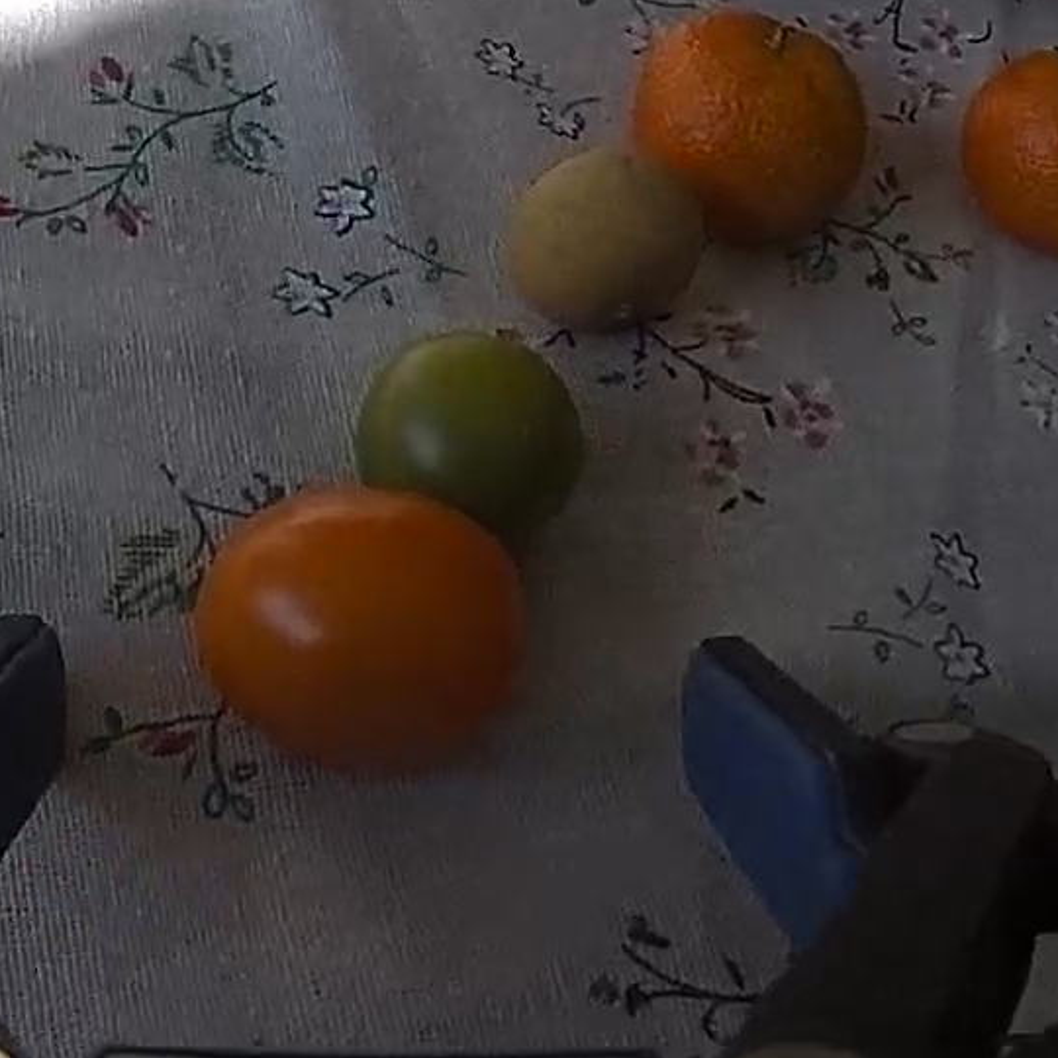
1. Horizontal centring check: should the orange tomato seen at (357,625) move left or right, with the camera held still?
right
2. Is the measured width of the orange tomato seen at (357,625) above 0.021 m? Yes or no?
yes
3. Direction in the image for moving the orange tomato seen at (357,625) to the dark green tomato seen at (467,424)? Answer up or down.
up
